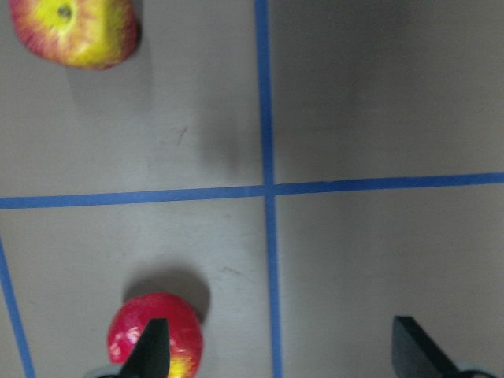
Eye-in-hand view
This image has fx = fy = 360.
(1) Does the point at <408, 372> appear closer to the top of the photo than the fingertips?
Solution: No.
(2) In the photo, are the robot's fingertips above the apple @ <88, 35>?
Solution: No.
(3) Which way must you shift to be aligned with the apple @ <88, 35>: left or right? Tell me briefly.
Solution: From the hand's current position, the apple @ <88, 35> is to the left.
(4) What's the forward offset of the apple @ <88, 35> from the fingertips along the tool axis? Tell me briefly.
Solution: To be level with the apple @ <88, 35>, the gripper must still advance 3.5 in.
